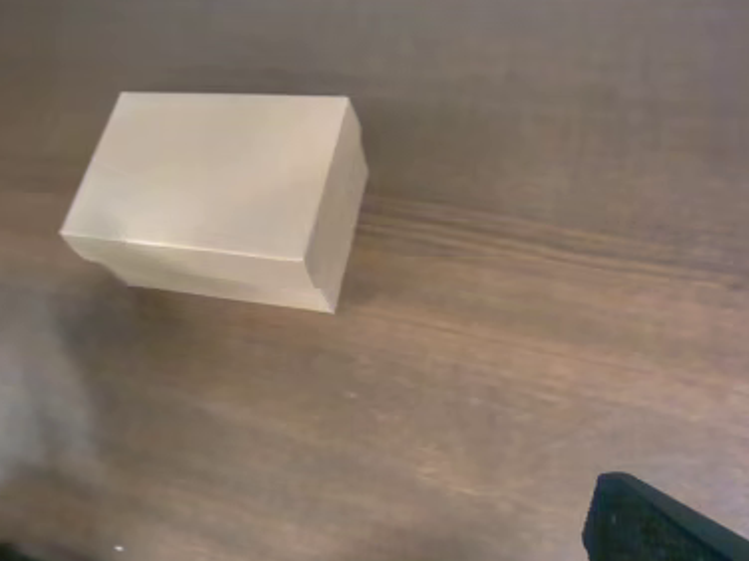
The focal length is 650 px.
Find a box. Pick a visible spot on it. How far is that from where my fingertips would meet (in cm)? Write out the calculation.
Where the fingertips would meet: pixel (279, 500), depth: about 9.5 cm
Box: pixel (218, 201), depth: about 45.5 cm
Forward = object depth - fingertip depth = 45.5 - 9.5 = 36.0 cm
Right of the fingertips: about -4.4 cm
Down from the fingertips: about -7.8 cm
Total distance = sqrt(forward^2 + right^2 + down^2) = sqrt(36.0^2 + (-4.4)^2 + (-7.8)^2) = 37.1 cm
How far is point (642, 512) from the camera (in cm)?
8.2
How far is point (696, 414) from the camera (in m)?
0.406
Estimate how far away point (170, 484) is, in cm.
48.1
